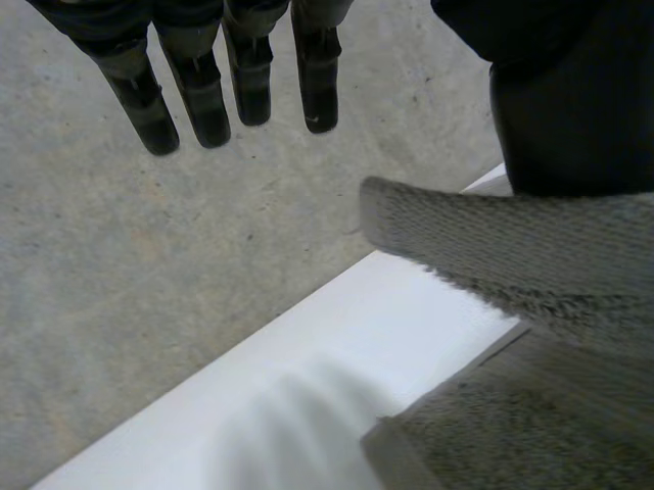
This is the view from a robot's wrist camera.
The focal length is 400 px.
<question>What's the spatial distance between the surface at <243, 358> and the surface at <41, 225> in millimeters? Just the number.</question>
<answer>246</answer>
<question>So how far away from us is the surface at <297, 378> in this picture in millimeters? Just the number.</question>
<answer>349</answer>
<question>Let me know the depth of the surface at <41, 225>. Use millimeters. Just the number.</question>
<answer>401</answer>
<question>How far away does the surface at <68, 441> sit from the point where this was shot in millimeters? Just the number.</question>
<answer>406</answer>
